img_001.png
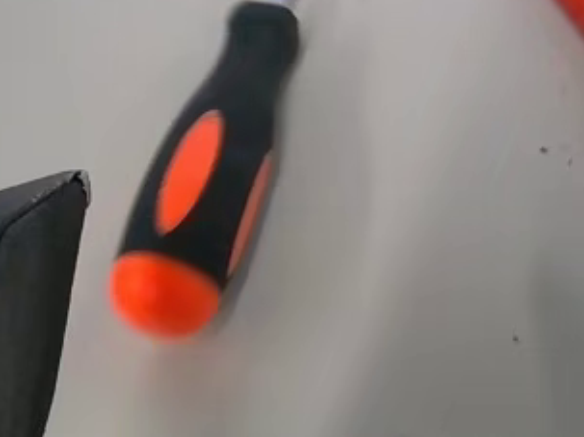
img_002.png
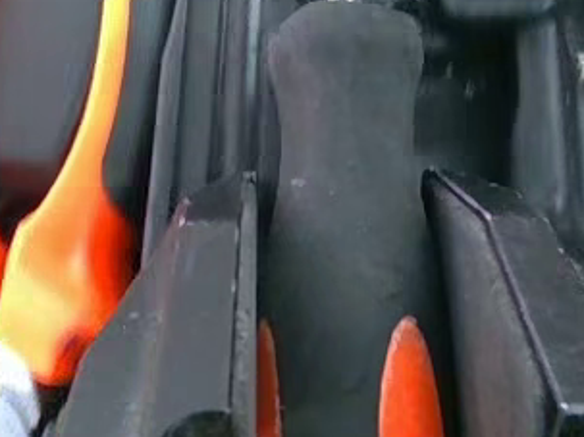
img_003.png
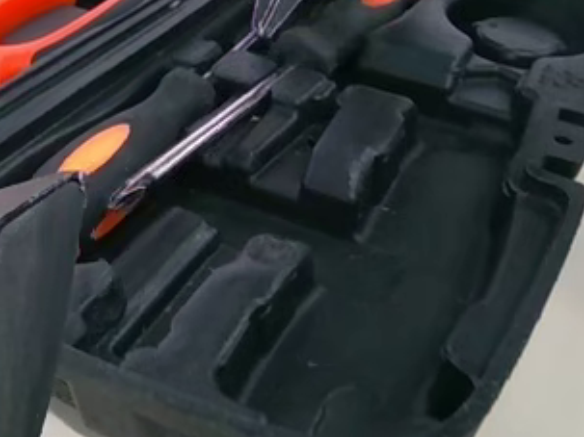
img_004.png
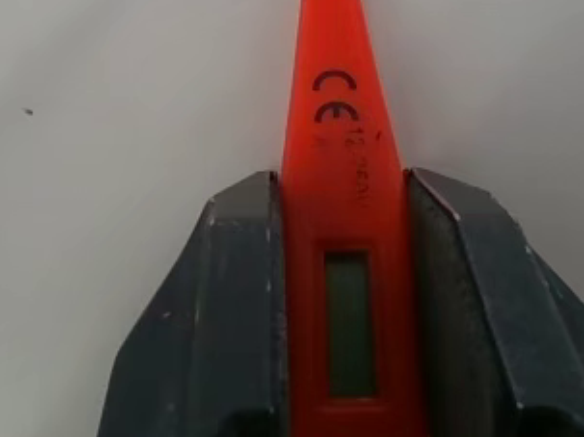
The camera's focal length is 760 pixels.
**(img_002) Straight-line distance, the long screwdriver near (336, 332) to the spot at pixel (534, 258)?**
2.1 cm

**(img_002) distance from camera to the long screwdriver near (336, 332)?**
8.1 cm

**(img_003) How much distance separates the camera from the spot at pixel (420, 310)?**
18.2 cm

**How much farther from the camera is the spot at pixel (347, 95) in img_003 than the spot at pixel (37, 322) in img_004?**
13.3 cm

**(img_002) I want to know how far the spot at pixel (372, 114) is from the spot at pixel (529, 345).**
3.6 cm

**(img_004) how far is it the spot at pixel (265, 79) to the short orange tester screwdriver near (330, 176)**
2.4 cm

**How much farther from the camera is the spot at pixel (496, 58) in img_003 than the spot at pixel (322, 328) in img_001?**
11.1 cm

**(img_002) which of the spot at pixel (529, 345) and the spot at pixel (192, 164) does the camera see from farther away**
The spot at pixel (192, 164)

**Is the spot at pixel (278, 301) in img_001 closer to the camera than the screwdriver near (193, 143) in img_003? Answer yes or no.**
Yes

